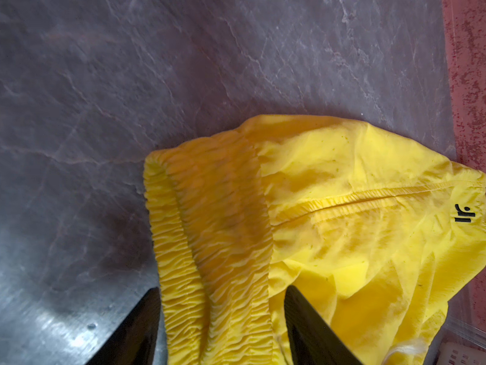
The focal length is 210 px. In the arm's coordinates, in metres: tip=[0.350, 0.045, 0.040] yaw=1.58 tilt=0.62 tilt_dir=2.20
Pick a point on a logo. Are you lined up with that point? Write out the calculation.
Logo: pixel (462, 213)
Spot straight below the gripper: (203, 279)
Offset right in the picture: about 0.417 m
Offset up in the picture: about -0.022 m, ignoring height (the point only appears above the landing spot because of the viewpoint)
Picture right, in the arm's axes = (cos(yaw), sin(yaw)) = (cos(1.58), sin(1.58)) = (-0.009, 1.000)
Picture up, in the arm's axes = (-sin(yaw), cos(yaw)) = (-1.000, -0.009)
Move = offset right * picture right + offset up * picture up = 0.417 * (-0.009, 1.000) + (-0.022) * (-1.000, -0.009) = (0.018, 0.417) m
New position = tip + move = (0.350, 0.045) + (0.018, 0.417) = (0.368, 0.462) m
Length of the move = sqrt(0.018^2 + 0.417^2) = 0.417 m
Lined up (within 0.02 m)? 0.417 >= 0.02, so no
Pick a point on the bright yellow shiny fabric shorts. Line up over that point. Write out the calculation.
Bright yellow shiny fabric shorts: pixel (320, 204)
Spot straight below the gripper: (203, 279)
Offset right in the picture: about 0.115 m
Offset up in the picture: about 0.022 m
Picture right, in the arm's axes = (cos(yaw), sin(yaw)) = (cos(1.58), sin(1.58)) = (-0.009, 1.000)
Picture up, in the arm's axes = (-sin(yaw), cos(yaw)) = (-1.000, -0.009)
Move = offset right * picture right + offset up * picture up = 0.115 * (-0.009, 1.000) + 0.022 * (-1.000, -0.009) = (-0.023, 0.115) m
New position = tip + move = (0.350, 0.045) + (-0.023, 0.115) = (0.327, 0.160) m
Length of the move = sqrt((-0.023)^2 + 0.115^2) = 0.117 m
Lined up to begin with (within 0.02 m)? 0.117 >= 0.02, so no
